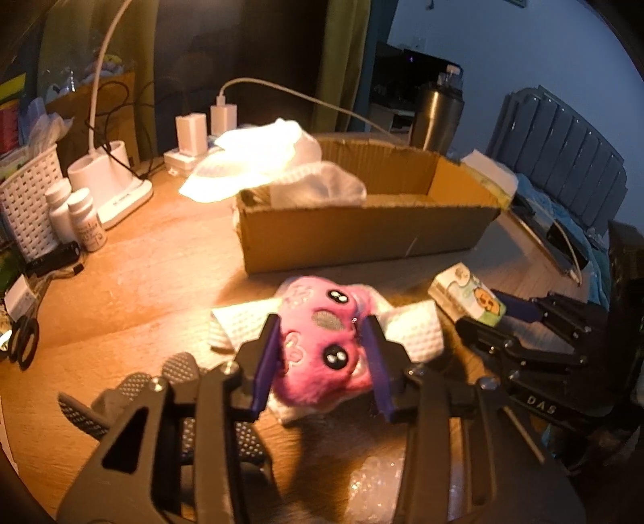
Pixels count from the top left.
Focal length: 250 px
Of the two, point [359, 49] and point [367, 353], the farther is point [359, 49].
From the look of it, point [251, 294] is 0.18 m from the camera.
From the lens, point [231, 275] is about 0.19 m away.
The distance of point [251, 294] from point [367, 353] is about 0.11 m.
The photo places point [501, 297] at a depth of 0.17 m.
